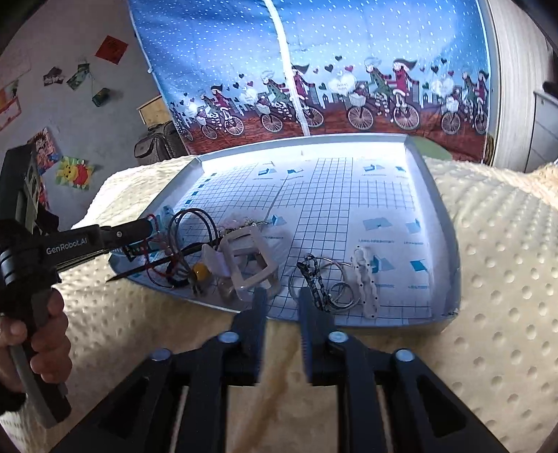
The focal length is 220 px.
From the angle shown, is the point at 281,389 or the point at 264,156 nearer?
the point at 281,389

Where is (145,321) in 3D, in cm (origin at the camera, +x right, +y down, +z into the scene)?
(-13.4, 9.3, 17.9)

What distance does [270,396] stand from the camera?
0.379ft

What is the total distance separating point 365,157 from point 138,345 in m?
0.35

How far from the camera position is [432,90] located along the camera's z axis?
1.707ft

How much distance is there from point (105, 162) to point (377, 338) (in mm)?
2430

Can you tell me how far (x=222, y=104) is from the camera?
884 mm

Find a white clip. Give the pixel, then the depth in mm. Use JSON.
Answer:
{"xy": [365, 280], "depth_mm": 158}

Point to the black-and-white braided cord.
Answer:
(314, 280)

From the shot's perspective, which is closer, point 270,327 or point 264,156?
point 270,327

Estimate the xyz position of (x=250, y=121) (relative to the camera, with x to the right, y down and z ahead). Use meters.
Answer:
(-0.125, -0.469, 0.911)

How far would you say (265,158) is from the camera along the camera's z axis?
33.7 cm

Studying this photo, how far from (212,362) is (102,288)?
0.912ft

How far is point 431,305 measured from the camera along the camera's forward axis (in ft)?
0.41

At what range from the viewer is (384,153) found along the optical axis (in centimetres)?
26.6

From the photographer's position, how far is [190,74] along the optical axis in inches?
31.70

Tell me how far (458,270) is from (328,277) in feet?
0.33

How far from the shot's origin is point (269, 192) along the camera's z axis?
0.908ft

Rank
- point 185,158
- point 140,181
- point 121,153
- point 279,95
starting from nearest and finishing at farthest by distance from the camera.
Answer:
point 140,181 < point 185,158 < point 279,95 < point 121,153
